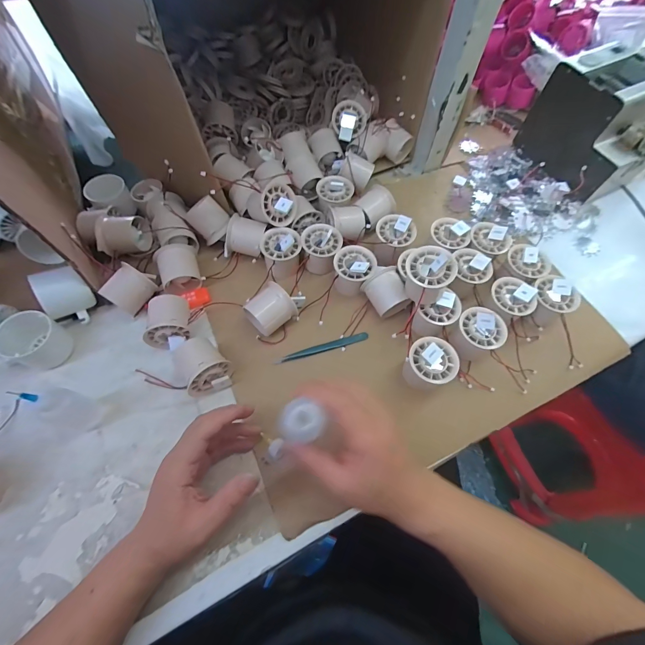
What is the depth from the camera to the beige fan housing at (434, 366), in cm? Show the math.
Opposite edges: (403, 364), (460, 364)
Actual span across the view ~ 6.9 cm
Apparent span = 460 - 403 = 57 px
Focal length ~ 320 px
Depth = focal length * actual span / apparent span = 320 * 6.9 / 57 = 38.7 cm
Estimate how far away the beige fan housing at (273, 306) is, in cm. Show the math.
Opposite edges: (251, 323), (288, 294)
Actual span across the view ~ 6.0 cm
Apparent span = sqrt((288 - 251)**2 + (323 - 294)**2) = 47 px
Depth = focal length * actual span / apparent span = 320 * 6.0 / 47 = 40.9 cm
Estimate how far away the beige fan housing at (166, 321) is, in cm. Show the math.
Opposite edges: (166, 294), (166, 349)
Actual span across the view ~ 6.9 cm
Apparent span = 349 - 294 = 55 px
Depth = focal length * actual span / apparent span = 320 * 6.9 / 55 = 40.1 cm
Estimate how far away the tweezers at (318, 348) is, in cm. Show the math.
Opposite edges: (279, 362), (368, 335)
Actual span across the view ~ 12.3 cm
Apparent span = sqrt((368 - 279)**2 + (362 - 335)**2) = 93 px
Depth = focal length * actual span / apparent span = 320 * 12.3 / 93 = 42.3 cm
